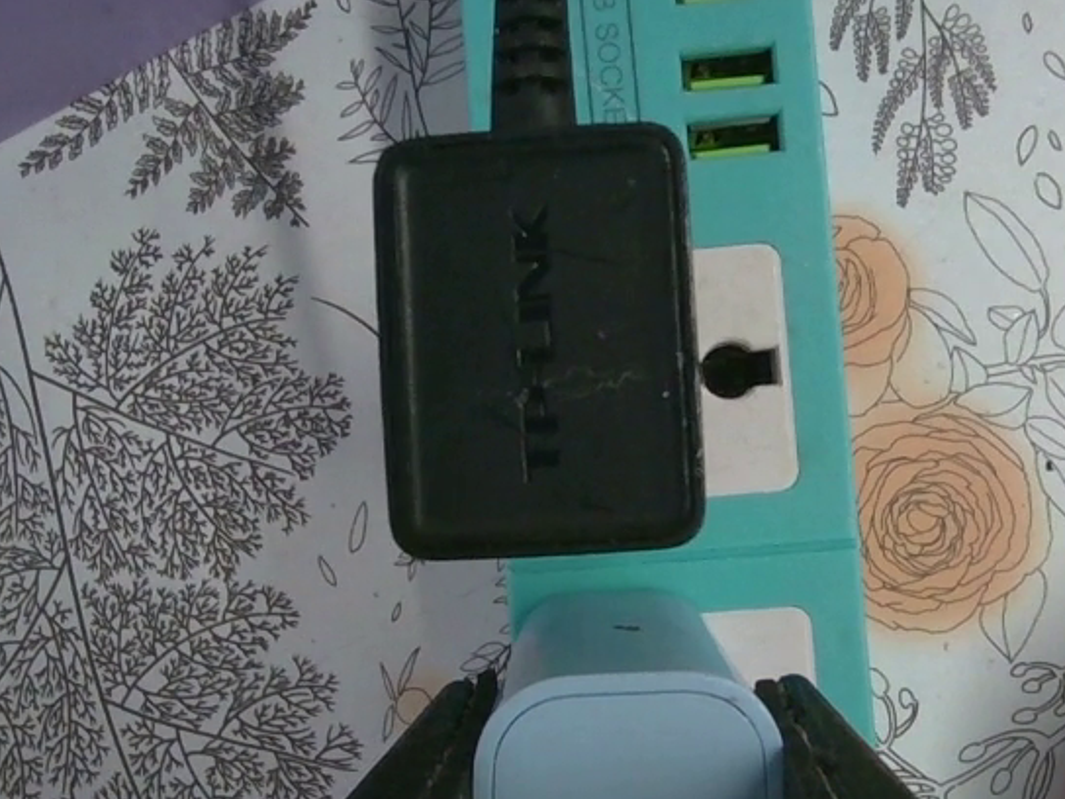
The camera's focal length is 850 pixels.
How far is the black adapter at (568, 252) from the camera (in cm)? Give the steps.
Actual size ≈ 2.5 cm
Edge pixels: (377, 262), (688, 246)
Size in pixels = √((688 - 377)² + (262 - 246)²) = 311 px
Depth = focal length · actual size / size in pixels = 850 · 2.5 / 311 = 6.8 cm
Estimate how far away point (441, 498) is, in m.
0.068
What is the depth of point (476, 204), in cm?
6.9
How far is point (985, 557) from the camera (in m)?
0.143
